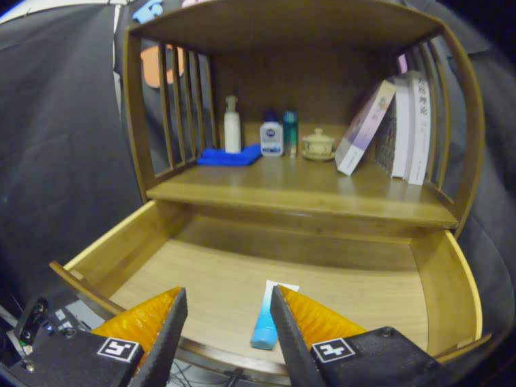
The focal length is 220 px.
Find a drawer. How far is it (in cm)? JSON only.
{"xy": [383, 269], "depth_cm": 29.1}
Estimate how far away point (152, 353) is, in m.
0.067
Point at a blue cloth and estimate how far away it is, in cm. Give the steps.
Location: (214, 157)
Opposite edges: (197, 160), (260, 153)
Apparent span = sqrt((260 - 197)^2 + (160 - 153)^2) = 63 px
Physical span: about 16.2 cm
Distance from the camera = focal length * physical span / apparent span = 220 * 16.2 / 63 = 56.6 cm
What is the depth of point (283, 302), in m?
0.118
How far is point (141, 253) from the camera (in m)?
0.359
